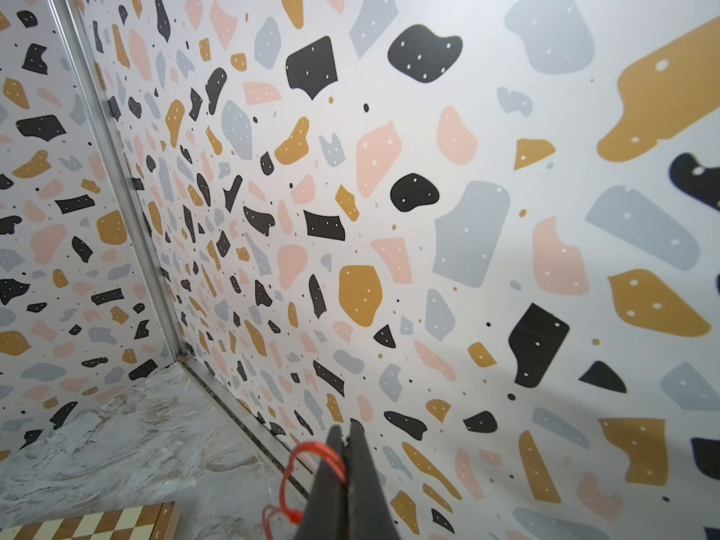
[request] Where along the depth axis is the spot at pixel (x=99, y=161), counting from the camera? I need it in mm.
[reply] 558 millimeters
[request] At what distance from the camera does the spot at pixel (x=500, y=178) appear? I need it in mm.
[reply] 185 millimeters
[request] Can you measure the spot at pixel (x=500, y=178) to the spot at pixel (x=657, y=520)? I need it in mm.
[reply] 215 millimeters
[request] Can you measure the spot at pixel (x=511, y=177) to the spot at pixel (x=545, y=142)? I need it in mm.
[reply] 22 millimeters
